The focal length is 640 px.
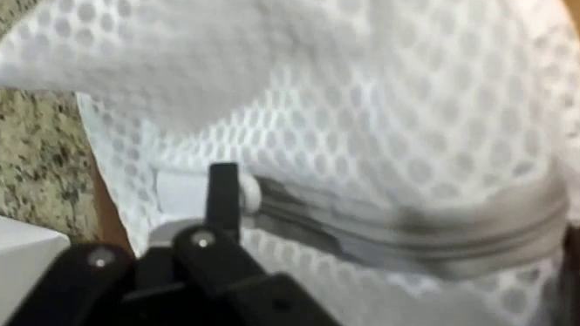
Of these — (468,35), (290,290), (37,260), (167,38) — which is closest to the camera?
(290,290)

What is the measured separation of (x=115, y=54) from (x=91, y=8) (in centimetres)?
1.2

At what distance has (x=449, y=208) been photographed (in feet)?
0.413

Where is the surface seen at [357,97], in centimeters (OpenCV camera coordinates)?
(1.4, -1.4, 13.2)

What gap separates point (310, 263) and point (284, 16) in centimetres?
5.6

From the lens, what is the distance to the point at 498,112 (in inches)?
4.83

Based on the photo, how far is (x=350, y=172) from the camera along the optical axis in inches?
5.40

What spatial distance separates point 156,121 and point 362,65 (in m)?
0.065

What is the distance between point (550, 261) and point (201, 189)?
0.082m

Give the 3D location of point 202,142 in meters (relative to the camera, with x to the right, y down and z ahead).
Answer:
(-0.023, -0.005, 0.164)

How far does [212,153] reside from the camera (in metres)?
0.162

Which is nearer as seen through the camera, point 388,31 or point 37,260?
point 388,31

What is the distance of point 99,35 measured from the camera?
0.151m

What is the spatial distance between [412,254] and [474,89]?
36mm

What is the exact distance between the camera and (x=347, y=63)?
0.132 metres

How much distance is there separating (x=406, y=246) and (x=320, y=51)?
44 millimetres

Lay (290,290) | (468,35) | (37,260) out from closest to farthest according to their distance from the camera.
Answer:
(290,290) → (468,35) → (37,260)

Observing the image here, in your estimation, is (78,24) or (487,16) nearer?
(487,16)

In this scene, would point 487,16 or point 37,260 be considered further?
point 37,260

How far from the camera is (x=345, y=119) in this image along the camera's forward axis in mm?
136

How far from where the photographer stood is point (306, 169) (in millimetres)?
144

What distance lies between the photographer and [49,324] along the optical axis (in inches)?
3.78

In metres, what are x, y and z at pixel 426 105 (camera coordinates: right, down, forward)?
(0.026, -0.011, 0.123)
